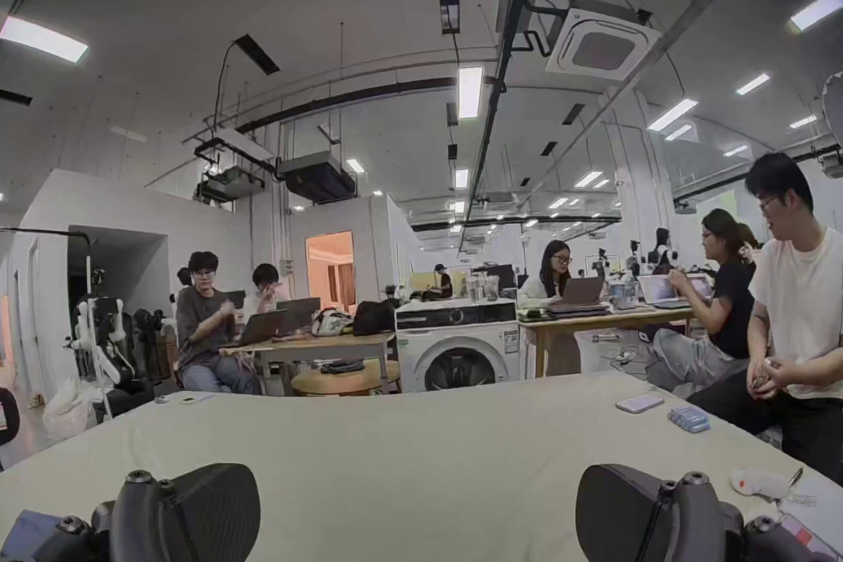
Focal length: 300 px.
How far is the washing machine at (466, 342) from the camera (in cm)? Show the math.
True span ≈ 57.9 cm
Endpoints: (397, 347), (518, 339)
Span in pixels = √((518 − 397)² + (347 − 339)²) = 121 px
Depth = focal length × true span / span in pixels = 300 × 57.9 / 121 = 143.6 cm
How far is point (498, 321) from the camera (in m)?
1.380
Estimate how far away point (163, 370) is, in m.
3.532
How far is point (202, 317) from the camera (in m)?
1.641
